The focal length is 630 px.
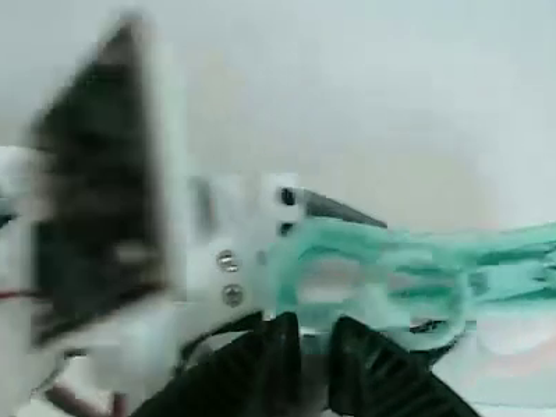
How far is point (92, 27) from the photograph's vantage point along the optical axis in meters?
0.383

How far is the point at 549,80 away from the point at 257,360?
420mm

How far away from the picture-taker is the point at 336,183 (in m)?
0.384

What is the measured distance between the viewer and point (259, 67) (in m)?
0.401

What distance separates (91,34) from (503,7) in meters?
0.300

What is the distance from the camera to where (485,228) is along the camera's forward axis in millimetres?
399

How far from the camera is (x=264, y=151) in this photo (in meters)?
0.379

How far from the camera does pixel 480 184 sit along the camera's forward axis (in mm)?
411

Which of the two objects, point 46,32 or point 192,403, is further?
point 46,32

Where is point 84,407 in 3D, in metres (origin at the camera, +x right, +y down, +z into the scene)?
(-0.092, 0.095, 0.305)

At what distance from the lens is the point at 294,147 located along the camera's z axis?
0.386 m

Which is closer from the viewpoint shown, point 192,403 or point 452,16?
point 192,403

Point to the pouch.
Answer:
(530, 264)

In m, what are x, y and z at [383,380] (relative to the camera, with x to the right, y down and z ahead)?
(0.019, 0.030, 0.111)

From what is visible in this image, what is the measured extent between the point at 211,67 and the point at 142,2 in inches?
2.26

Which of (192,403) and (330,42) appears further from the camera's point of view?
(330,42)

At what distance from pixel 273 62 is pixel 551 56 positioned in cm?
22.0

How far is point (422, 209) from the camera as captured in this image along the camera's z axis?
1.286 ft
